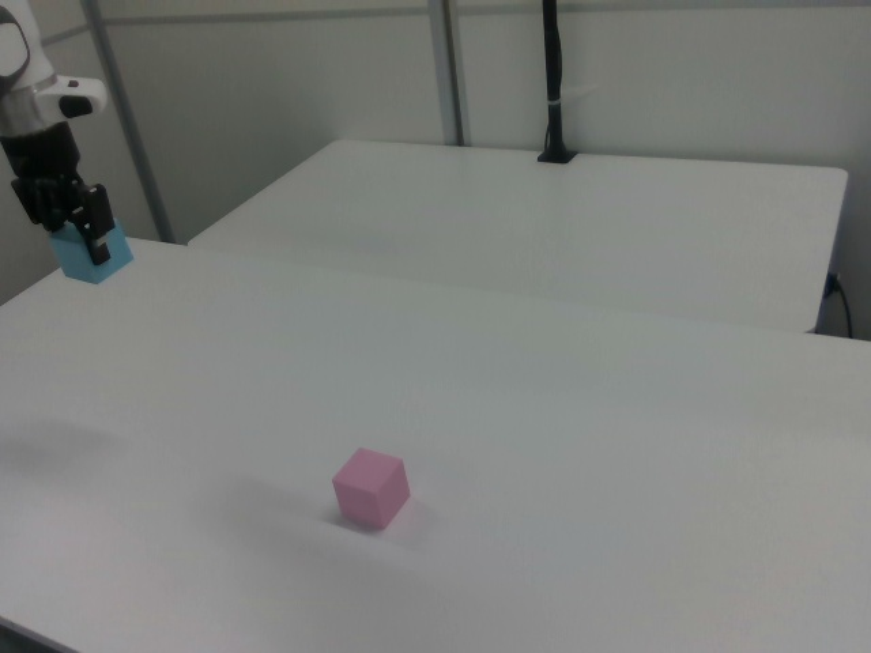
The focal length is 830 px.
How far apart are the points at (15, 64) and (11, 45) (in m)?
0.02
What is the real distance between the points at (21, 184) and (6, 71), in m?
0.23
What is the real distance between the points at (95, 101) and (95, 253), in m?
0.19
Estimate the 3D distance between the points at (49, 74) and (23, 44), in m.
0.07
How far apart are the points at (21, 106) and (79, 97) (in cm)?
6.0
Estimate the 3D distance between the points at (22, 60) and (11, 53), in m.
0.02
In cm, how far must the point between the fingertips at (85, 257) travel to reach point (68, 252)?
2.9
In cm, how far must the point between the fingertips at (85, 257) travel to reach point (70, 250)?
2.9
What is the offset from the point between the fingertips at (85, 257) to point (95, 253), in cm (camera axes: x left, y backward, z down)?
-2.6, 3.0, -0.2
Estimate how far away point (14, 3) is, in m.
0.85
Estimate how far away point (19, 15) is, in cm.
85.4
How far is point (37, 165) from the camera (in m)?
0.93
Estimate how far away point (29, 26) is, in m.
0.87
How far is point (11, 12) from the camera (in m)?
0.84
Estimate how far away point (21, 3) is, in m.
0.86
